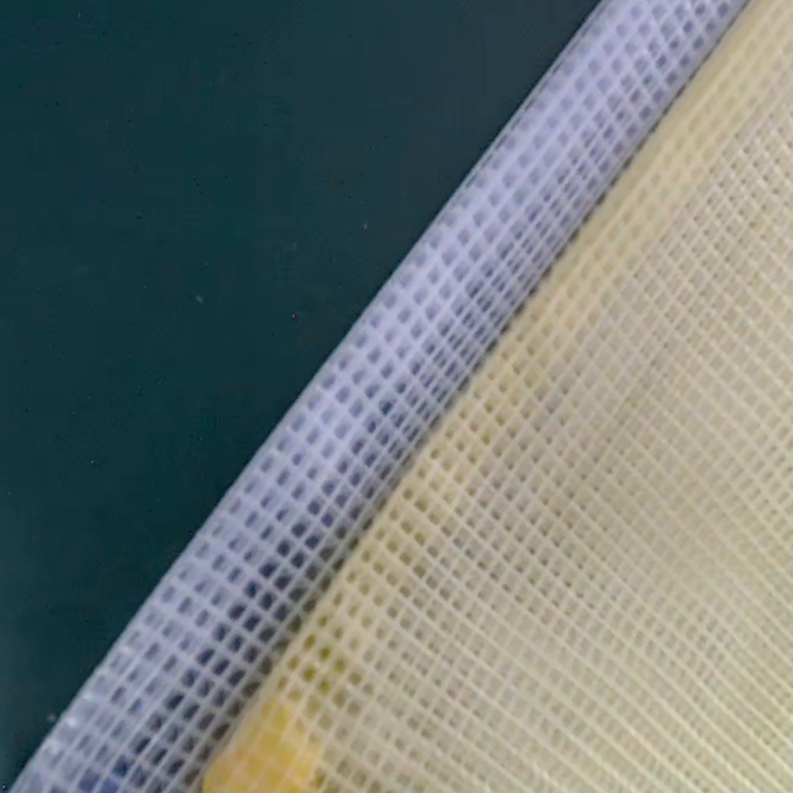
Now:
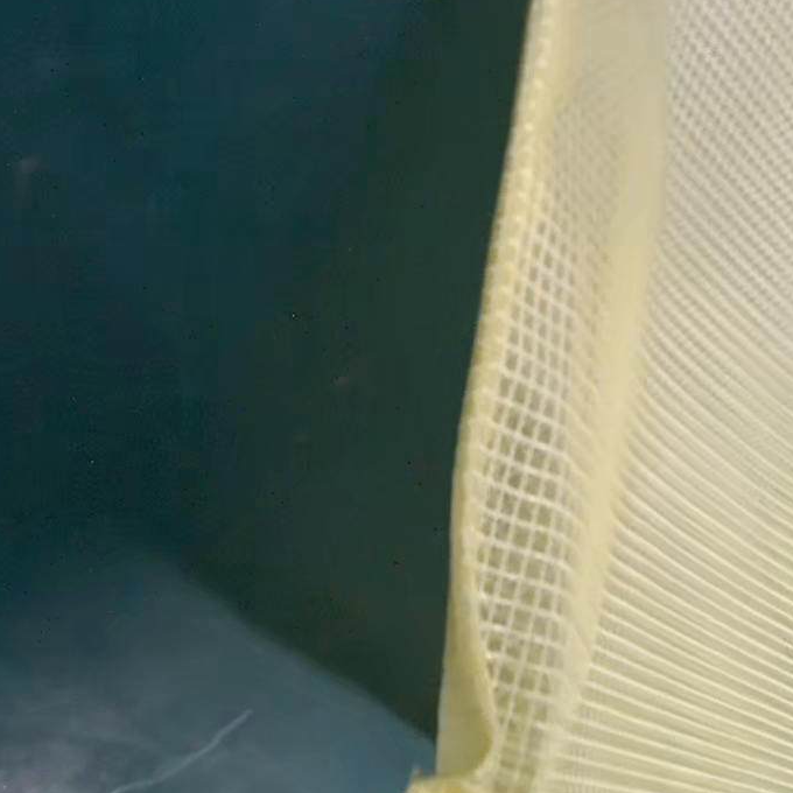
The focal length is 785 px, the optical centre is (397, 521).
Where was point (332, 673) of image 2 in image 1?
out of view
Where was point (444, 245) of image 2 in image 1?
out of view
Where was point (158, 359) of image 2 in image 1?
out of view
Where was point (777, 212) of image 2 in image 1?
out of view
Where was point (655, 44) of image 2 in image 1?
out of view
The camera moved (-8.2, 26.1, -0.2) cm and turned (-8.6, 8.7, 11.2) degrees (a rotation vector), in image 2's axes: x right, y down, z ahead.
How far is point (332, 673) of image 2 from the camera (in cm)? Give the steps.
In image 1: out of view, so can't triangulate
Depth by eye ≈ 14.5 cm
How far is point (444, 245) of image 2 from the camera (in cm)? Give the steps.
In image 1: out of view, so can't triangulate
Depth by eye ≈ 13.8 cm
